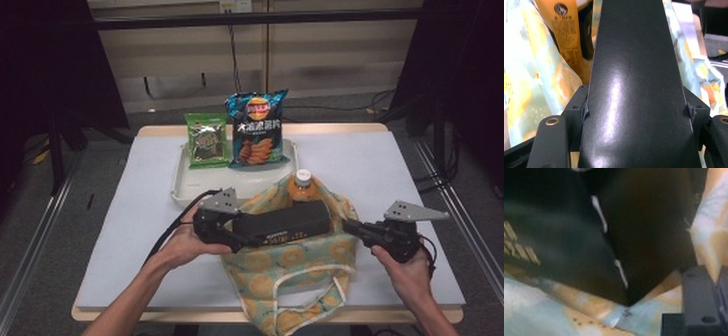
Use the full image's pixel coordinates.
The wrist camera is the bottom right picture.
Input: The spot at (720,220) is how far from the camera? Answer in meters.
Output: Looks like 0.098 meters.
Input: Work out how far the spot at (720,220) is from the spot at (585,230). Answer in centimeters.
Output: Estimated: 3.8 centimeters.
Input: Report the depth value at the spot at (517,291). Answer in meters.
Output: About 0.130 meters from the camera.
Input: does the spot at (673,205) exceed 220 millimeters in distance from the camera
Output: no
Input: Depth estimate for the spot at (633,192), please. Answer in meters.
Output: The spot at (633,192) sits about 0.088 meters away.
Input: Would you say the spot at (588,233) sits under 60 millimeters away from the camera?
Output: no
